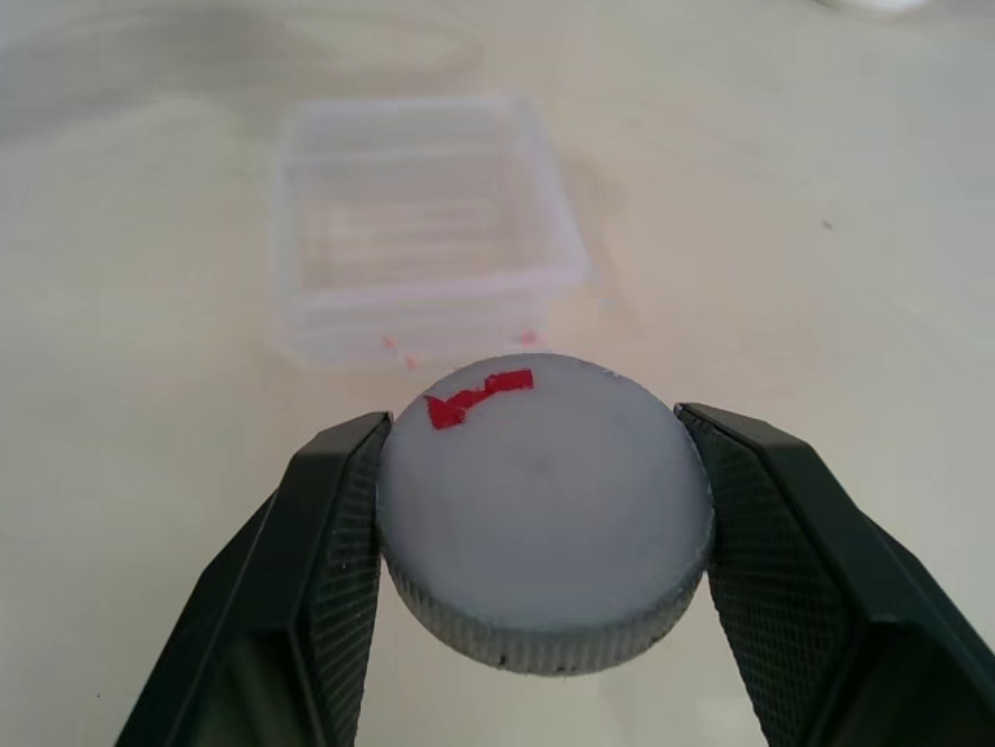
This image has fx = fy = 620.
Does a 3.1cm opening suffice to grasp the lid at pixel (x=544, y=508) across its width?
no

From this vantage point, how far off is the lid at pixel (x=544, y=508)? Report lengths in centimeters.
The depth is 8.1cm.

